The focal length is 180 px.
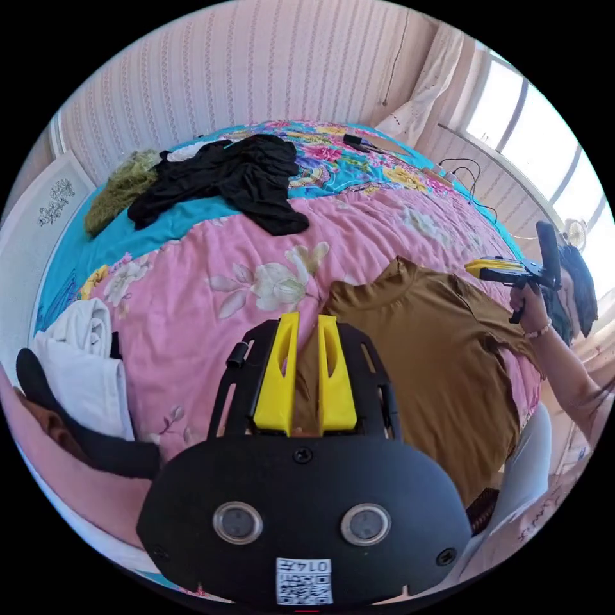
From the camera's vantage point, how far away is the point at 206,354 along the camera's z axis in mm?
241

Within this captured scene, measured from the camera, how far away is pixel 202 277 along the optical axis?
284 mm

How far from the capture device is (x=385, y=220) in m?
0.399

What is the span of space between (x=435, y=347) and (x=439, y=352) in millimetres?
13

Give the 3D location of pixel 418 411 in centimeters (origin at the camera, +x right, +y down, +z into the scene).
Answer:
(17.8, 16.0, 23.8)

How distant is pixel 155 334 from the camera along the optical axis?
0.772ft

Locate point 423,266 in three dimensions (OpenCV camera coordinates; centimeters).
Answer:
(26.1, -11.0, 36.0)

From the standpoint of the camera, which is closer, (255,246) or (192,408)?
(192,408)

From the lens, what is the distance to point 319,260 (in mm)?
328

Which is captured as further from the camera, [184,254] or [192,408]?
[184,254]

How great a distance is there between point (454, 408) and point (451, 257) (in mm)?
385

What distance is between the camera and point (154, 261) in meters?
0.301

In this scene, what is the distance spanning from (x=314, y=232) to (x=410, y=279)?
22.2 cm

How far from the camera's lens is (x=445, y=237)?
1.392 ft

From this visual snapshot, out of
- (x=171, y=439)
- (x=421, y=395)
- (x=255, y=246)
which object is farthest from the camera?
(x=255, y=246)

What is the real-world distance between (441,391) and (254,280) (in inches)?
15.33

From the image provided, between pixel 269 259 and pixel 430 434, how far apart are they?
16.59 inches

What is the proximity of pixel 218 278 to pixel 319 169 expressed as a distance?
0.548 m

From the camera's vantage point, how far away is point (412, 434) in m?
0.221

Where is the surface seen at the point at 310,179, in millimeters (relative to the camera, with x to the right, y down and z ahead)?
(0, -426, 479)

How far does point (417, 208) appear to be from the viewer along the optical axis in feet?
1.527

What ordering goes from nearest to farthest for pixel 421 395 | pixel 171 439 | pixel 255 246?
pixel 171 439 → pixel 421 395 → pixel 255 246

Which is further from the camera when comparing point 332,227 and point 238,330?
point 332,227
